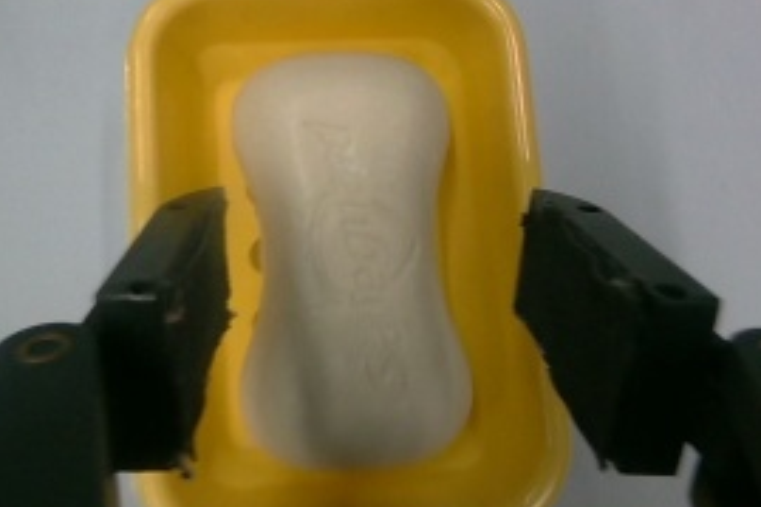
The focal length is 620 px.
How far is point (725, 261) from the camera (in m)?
0.179
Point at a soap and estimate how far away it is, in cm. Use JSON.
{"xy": [357, 380], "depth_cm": 12.5}
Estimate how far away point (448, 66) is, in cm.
16.0
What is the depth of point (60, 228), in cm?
16.6
